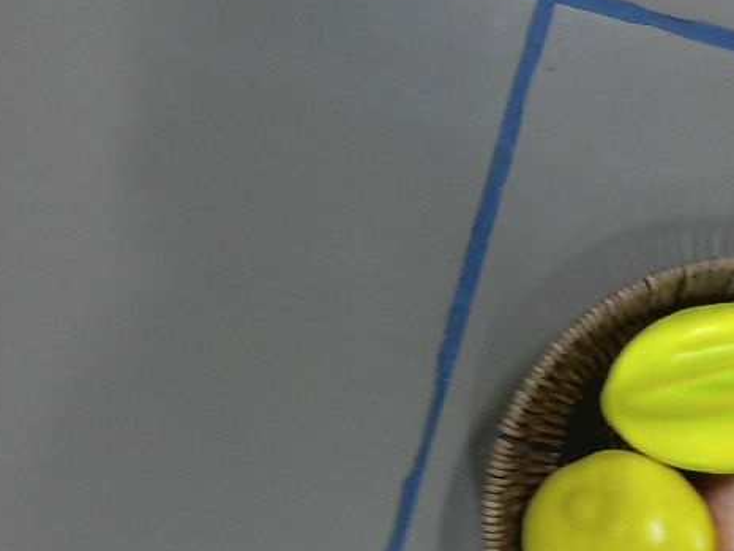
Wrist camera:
Along the viewing direction, how far away is the spot at (706, 455)? Measure in m. 0.305 m
Give me the depth of the spot at (112, 5). Measure in m. 0.363 m
What's the camera's distance to the spot at (357, 22)? Measure in m. 0.365 m
What's the distance from my viewpoint to the spot at (414, 357)? Measure in m. 0.366 m
Need depth of the spot at (382, 37) from the camera. Measure in m. 0.365 m
